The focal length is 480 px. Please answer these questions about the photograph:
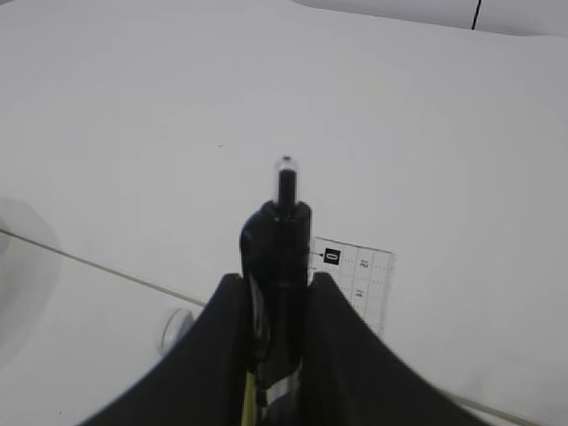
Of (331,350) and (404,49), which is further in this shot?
(404,49)

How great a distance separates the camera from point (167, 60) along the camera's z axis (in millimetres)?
590

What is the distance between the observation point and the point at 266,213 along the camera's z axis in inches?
4.08

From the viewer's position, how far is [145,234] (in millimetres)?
360

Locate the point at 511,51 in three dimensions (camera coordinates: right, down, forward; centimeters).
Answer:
(28.8, -20.6, 60.5)

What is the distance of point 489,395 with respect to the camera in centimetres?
26.8

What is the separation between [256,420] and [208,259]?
0.233 metres

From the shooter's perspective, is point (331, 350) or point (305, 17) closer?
point (331, 350)

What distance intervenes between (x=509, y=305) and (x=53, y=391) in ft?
0.906

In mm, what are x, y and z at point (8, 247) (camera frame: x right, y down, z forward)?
(-202, 25, 352)

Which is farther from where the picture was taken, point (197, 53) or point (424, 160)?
point (197, 53)

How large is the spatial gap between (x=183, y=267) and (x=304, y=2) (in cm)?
58.0

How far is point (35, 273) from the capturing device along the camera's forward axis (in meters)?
0.333

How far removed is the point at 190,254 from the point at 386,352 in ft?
0.906

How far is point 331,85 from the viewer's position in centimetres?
54.0

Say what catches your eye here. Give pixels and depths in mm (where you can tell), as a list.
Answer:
- transparent ruler [362, 276]
- black knife [281, 254]: 103 mm

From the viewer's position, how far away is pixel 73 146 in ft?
1.472

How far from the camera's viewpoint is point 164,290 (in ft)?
1.054
